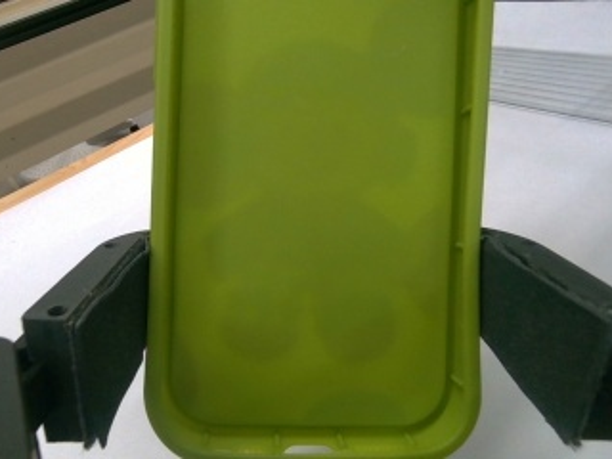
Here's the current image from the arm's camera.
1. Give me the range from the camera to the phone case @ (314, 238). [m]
0.095 meters.
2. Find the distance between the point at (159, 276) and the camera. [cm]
8.6 centimeters.
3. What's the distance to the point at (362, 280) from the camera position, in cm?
9.5 centimeters.
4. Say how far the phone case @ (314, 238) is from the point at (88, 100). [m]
1.434 meters.
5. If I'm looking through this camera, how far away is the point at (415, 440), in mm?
90 millimeters.
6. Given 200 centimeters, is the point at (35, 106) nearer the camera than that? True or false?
True.
